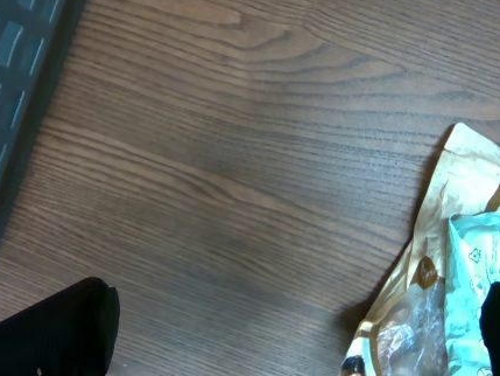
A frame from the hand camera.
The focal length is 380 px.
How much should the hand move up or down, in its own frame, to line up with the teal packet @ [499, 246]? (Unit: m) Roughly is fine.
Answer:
down: 0.08 meters
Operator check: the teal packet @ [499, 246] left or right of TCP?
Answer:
right
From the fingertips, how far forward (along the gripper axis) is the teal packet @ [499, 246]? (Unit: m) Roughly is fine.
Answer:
0.12 meters
